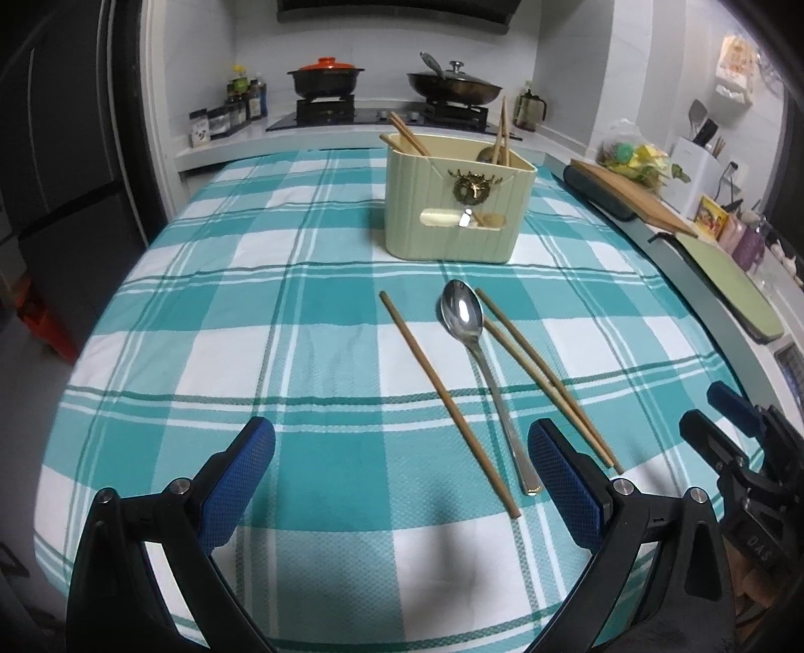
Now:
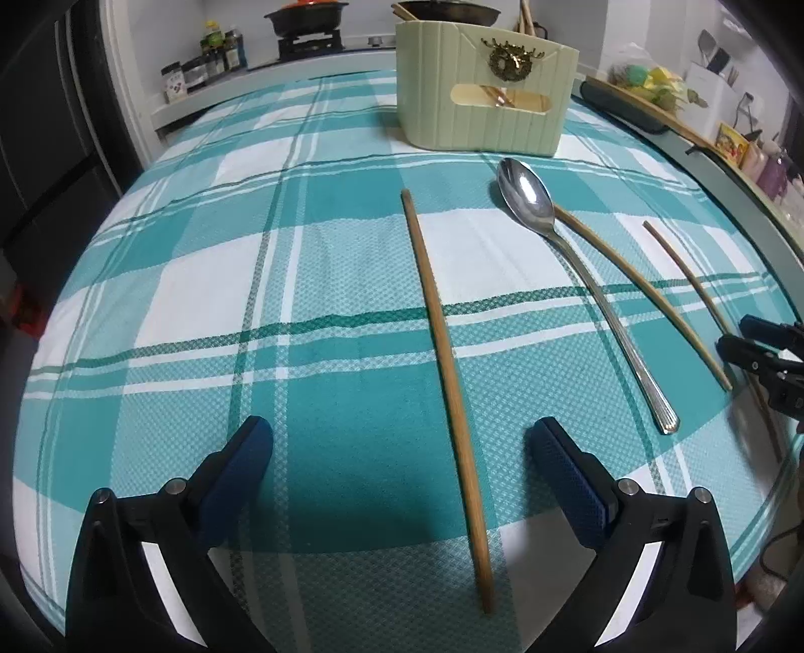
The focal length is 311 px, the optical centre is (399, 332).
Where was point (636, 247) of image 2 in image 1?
[552, 350]
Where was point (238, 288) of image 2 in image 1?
[252, 367]
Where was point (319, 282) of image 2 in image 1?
[306, 372]
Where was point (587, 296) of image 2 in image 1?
[486, 395]
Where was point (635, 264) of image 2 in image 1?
[544, 366]
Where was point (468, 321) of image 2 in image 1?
[395, 408]
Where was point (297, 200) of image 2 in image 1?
[295, 301]
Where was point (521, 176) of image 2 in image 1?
[461, 295]
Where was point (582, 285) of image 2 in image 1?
[485, 386]
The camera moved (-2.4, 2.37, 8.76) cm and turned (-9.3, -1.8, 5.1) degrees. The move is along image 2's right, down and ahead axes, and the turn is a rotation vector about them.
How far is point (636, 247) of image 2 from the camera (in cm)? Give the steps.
Match in image 1: (552, 350)
Lens distortion: too large to triangulate
Depth by eye ~ 17.5 cm
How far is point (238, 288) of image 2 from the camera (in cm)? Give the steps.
Match in image 1: (252, 367)
Lens distortion: too large to triangulate
Depth by eye ~ 15.1 cm
